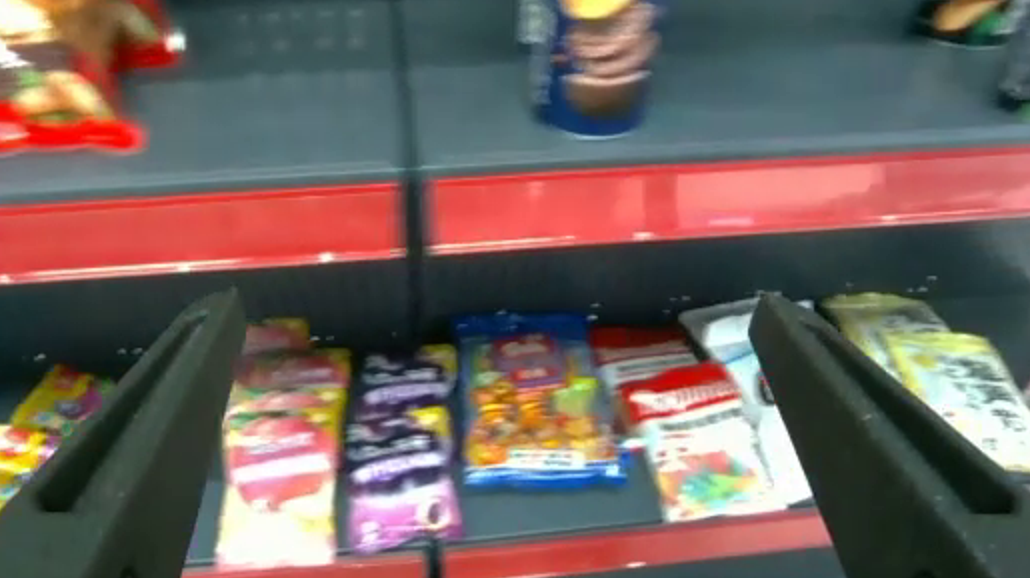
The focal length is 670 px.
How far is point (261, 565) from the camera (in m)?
0.652
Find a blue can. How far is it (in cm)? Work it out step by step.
Pixel: (595, 51)
Endpoints: (533, 44), (652, 58)
Size in the image = √((652 − 533)² + (58 − 44)²) = 120 px
Real size ≈ 6.8 cm
Depth = focal length × real size / size in the image = 670 × 6.8 / 120 = 38.0 cm
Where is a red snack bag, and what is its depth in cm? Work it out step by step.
Pixel: (683, 403)
Endpoints: (673, 370), (724, 515)
Size in the image = √((724 − 673)² + (515 − 370)²) = 154 px
Real size ≈ 16.9 cm
Depth = focal length × real size / size in the image = 670 × 16.9 / 154 = 73.5 cm
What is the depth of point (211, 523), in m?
0.677
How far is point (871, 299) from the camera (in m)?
0.881
